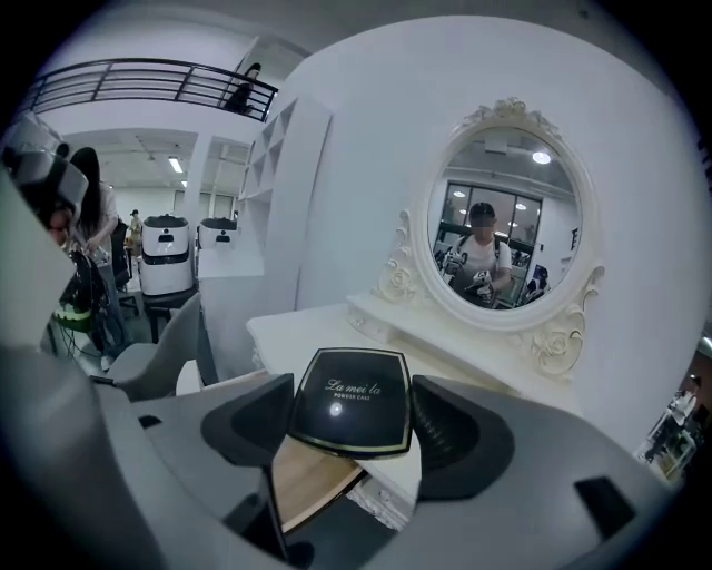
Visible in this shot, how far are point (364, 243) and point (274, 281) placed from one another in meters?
0.632

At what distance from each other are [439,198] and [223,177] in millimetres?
4406

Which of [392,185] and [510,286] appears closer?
[510,286]

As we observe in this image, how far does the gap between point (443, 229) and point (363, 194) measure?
0.407m

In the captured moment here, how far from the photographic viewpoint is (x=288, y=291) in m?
1.104

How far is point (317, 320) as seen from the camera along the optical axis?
56.7cm

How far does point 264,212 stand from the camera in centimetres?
133.8

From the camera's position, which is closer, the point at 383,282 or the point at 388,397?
the point at 388,397

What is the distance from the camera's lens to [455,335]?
1.428 ft

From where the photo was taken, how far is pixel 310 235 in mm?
1002

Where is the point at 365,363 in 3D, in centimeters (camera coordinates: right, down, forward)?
(0.8, 4.4, 9.8)

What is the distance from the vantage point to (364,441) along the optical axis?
65 millimetres

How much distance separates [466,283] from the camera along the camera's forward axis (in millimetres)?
451

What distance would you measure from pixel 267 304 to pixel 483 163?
126.1 centimetres

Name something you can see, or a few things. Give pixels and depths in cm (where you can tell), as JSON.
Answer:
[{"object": "open drawer", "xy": [306, 484]}, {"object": "shiny powder compact", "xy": [349, 413], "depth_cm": 7.6}]

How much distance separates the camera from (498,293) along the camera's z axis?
0.391 m

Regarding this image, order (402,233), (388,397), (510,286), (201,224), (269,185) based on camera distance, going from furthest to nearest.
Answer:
(201,224)
(269,185)
(402,233)
(510,286)
(388,397)

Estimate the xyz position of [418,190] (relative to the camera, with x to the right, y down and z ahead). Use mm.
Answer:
(217, -332, 483)
